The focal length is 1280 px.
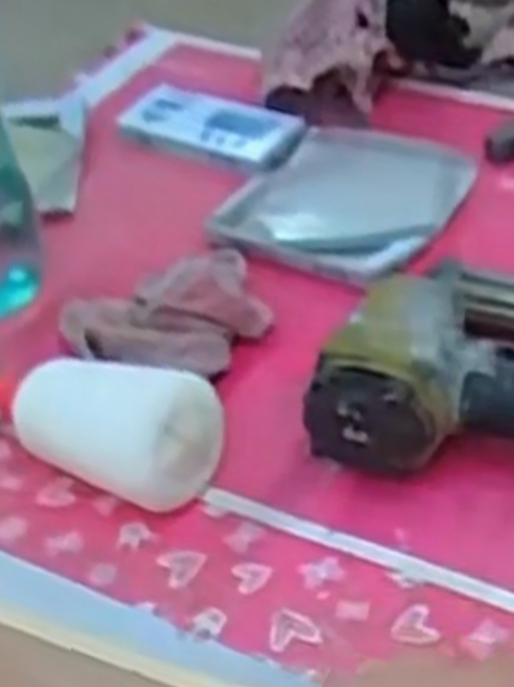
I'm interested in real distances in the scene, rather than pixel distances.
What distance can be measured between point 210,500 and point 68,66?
0.975 meters

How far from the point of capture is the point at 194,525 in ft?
1.959

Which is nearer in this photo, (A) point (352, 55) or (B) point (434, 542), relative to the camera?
(B) point (434, 542)

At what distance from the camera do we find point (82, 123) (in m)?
0.932

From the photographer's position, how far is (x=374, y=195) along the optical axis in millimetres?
783

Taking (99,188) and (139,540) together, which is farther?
(99,188)

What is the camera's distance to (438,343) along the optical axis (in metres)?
0.595

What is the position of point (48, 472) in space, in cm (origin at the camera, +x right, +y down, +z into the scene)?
(-10.4, 6.5, 63.6)

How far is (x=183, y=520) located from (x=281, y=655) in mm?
97

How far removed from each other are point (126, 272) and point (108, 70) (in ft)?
0.835

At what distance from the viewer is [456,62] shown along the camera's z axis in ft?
3.012

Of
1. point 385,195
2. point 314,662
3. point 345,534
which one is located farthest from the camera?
point 385,195

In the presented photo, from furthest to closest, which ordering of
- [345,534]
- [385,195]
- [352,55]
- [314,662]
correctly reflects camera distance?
1. [352,55]
2. [385,195]
3. [345,534]
4. [314,662]

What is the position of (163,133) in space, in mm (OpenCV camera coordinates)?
(-63, -140, 881)

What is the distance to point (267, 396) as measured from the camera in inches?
26.30

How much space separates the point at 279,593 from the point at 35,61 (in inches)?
41.65

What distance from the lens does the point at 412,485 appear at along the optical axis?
0.581m

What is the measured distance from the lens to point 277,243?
786mm

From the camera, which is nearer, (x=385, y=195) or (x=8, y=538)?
(x=8, y=538)

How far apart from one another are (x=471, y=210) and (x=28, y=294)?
0.278 metres

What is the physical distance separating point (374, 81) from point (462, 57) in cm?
8.6

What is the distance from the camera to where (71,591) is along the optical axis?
1.827ft

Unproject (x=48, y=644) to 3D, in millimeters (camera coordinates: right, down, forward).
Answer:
(-71, 103, 431)
